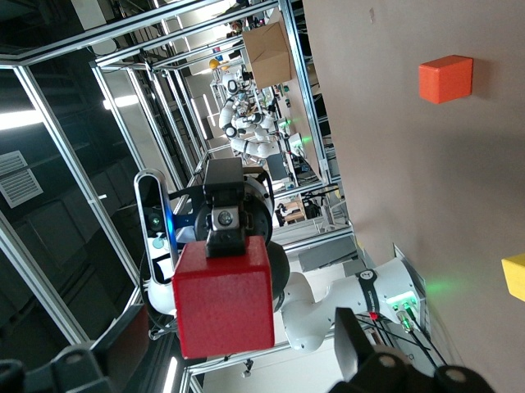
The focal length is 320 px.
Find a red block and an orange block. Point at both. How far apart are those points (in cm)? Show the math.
Red block: pixel (223, 294), depth ≈ 18.4 cm
Orange block: pixel (445, 77), depth ≈ 43.1 cm
Difference across the image ≈ 35.1 cm
Depth difference = 43.1 - 18.4 = 24.7 cm
Distance = √(difference across the image² + depth difference²) = √(35.1² + 24.7²) = 42.9 cm
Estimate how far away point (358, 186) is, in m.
1.256
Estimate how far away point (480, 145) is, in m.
0.456
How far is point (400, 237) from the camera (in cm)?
92.1
